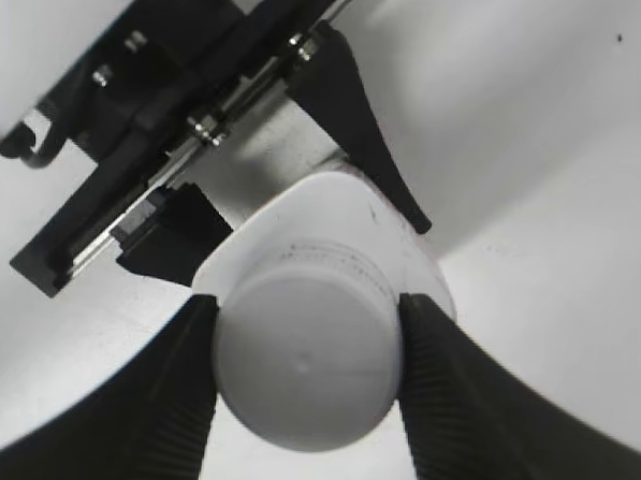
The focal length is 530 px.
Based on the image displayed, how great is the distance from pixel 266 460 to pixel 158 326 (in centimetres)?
8.1

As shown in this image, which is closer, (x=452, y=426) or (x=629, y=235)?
(x=452, y=426)

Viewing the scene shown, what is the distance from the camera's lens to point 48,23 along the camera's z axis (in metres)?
0.078

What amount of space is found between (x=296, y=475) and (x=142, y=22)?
0.207 metres

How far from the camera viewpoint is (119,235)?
16.7cm

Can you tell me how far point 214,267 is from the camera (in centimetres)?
12.4

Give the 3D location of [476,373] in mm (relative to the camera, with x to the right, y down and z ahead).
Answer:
(25, 21, 85)

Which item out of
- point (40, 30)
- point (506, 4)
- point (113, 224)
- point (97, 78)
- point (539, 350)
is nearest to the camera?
point (40, 30)

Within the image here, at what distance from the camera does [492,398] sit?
7.8 cm

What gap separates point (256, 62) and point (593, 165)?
0.136m

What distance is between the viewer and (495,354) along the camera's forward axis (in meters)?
0.225

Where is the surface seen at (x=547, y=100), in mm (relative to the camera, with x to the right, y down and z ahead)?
(86, -53, 202)

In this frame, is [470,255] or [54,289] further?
[470,255]

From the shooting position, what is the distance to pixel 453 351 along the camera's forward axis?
0.091m

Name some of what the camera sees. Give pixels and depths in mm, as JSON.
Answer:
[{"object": "cap", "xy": [307, 355], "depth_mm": 96}]

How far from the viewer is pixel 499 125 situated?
20.6 cm

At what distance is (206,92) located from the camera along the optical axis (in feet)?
0.444

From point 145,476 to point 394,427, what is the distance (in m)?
0.185
